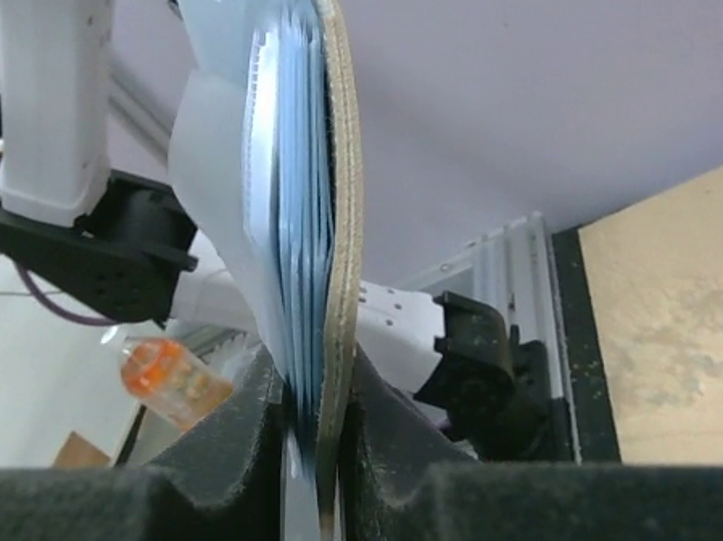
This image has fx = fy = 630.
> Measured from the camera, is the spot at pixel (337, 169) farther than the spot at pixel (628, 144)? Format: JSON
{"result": false}
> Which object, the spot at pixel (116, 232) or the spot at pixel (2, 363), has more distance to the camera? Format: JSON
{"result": "spot at pixel (2, 363)"}
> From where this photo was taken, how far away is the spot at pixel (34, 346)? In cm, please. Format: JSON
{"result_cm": 260.4}
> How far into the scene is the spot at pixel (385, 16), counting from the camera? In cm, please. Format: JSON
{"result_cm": 62.1}
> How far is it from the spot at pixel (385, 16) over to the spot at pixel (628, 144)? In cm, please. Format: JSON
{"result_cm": 28.0}
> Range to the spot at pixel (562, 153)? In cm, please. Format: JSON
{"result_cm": 69.3}
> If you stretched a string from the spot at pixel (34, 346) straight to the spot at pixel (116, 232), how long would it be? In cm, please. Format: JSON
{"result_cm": 253.7}
